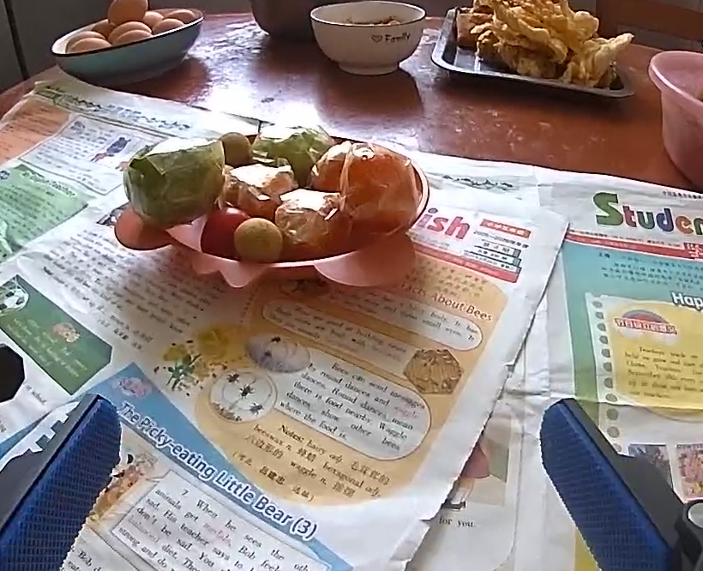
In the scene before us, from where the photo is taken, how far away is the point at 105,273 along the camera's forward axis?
0.890ft

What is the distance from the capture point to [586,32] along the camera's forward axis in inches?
17.88

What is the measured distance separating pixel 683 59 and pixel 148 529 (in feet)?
1.70

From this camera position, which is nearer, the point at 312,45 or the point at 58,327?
the point at 58,327

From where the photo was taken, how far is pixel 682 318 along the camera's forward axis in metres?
0.24

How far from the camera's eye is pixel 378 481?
0.609 feet

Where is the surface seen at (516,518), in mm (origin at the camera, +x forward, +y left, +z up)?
(172, -60, -85)

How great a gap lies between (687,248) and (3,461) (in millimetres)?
384

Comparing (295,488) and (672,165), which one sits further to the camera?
(672,165)

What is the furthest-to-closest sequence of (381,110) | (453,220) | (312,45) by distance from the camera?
(312,45) → (381,110) → (453,220)

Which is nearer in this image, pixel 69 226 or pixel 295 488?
pixel 295 488

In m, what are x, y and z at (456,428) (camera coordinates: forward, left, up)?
(0.201, -0.042, -0.057)

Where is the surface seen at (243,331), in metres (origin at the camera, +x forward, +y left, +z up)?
(0.241, 0.050, -0.021)

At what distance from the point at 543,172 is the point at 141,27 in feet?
1.52

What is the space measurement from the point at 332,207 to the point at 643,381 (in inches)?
6.73

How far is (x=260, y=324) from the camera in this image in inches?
9.62

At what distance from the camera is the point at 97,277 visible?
0.884 ft

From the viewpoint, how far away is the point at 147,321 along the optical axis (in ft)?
0.81

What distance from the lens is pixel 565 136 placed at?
39.3 cm

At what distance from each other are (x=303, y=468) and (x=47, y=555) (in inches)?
4.90

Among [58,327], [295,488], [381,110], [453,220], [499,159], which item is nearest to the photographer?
[295,488]

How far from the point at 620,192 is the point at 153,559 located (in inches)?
13.08

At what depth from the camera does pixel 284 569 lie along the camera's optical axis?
0.16 metres
